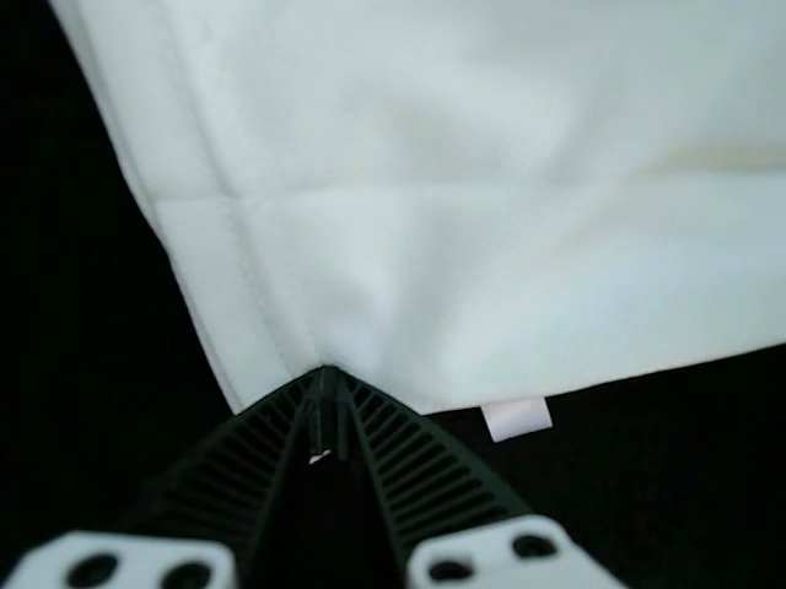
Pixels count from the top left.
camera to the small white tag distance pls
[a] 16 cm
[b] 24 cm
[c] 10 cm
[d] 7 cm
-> [a]
